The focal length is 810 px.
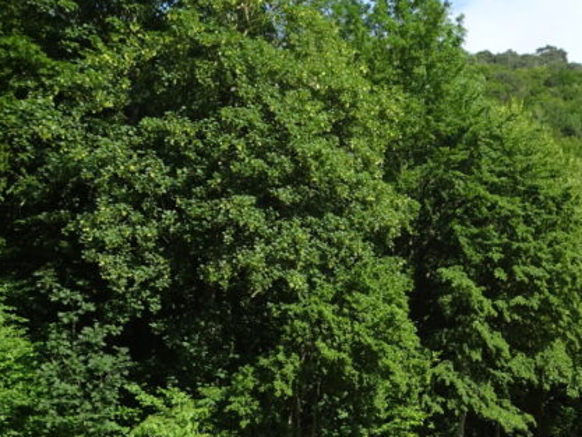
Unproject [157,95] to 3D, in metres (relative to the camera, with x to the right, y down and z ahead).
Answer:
(-2.91, -2.67, 19.37)

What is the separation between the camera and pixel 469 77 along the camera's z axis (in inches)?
1070

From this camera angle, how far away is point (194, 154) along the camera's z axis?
18.0 m

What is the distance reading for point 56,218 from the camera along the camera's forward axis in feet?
61.5

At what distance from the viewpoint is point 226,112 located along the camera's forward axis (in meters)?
18.1

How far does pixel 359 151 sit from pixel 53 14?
8767mm

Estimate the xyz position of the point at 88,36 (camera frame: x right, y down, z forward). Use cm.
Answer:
(-487, -436, 2182)

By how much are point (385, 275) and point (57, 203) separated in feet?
26.0

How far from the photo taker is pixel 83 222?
17453mm

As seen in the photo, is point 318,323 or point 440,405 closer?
point 318,323

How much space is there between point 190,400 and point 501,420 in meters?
10.00

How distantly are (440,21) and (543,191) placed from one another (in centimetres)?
648

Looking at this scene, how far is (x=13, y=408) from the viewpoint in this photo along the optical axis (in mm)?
15749

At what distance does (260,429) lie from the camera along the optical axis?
18.6 metres

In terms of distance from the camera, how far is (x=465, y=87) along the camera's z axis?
26.1 metres

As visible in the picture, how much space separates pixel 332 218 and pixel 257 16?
5.24 meters

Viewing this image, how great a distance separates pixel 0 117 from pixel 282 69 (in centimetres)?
672

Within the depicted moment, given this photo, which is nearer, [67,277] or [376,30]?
[67,277]

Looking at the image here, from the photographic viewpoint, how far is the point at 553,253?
77.2 feet

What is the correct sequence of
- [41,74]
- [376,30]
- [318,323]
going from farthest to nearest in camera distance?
1. [376,30]
2. [41,74]
3. [318,323]

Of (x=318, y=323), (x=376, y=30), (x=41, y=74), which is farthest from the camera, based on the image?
(x=376, y=30)

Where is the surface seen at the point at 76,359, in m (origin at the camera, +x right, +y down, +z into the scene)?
(-4.26, 2.87, 16.74)

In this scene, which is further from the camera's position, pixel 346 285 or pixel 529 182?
pixel 529 182
